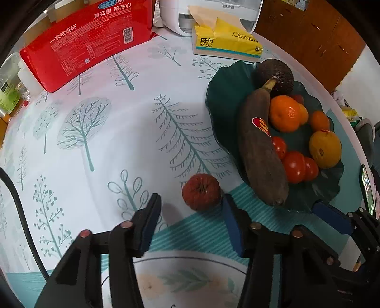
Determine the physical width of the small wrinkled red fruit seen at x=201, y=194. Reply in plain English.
I'd estimate 0.031 meters.
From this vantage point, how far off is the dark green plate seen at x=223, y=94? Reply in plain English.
0.160 meters.
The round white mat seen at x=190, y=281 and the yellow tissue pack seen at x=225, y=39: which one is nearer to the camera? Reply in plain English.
The round white mat is closer.
